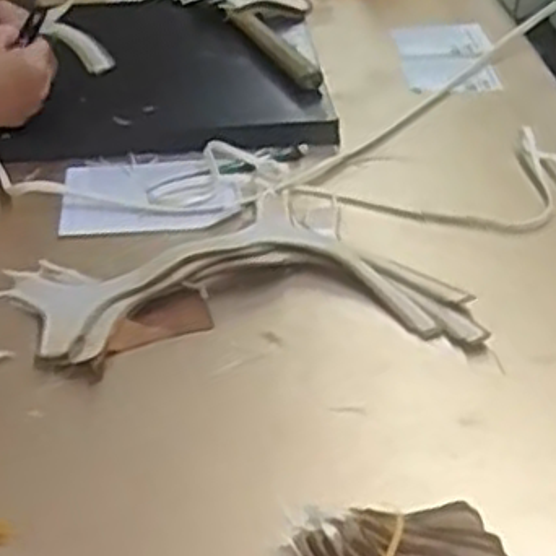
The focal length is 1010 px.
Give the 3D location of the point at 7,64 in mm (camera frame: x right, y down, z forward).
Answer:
(-210, -166, 762)

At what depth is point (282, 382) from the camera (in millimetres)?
625

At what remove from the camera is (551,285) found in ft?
2.325

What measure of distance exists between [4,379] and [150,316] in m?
0.103

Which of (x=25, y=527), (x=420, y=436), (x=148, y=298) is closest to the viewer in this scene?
(x=25, y=527)

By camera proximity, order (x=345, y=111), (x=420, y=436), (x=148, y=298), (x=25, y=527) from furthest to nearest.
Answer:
(x=345, y=111) > (x=148, y=298) > (x=420, y=436) > (x=25, y=527)

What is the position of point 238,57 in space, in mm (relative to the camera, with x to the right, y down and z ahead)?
(-36, -202, 915)

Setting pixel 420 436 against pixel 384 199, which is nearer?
pixel 420 436

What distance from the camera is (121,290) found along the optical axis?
667 millimetres

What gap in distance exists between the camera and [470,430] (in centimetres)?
59.8

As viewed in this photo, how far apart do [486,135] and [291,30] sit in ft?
0.789

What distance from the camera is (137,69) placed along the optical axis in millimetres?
904

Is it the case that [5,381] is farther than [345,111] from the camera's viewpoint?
No

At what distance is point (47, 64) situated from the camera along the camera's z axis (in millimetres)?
793

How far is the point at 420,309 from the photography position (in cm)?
67.7

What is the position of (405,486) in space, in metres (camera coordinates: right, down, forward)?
(0.068, 0.113, 0.564)

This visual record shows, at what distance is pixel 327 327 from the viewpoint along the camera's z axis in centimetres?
66.9

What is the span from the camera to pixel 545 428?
0.600 m

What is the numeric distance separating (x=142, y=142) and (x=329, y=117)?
15.8 centimetres

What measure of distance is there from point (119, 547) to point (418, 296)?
0.893ft

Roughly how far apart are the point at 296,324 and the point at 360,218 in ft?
0.435

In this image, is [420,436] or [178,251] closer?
[420,436]
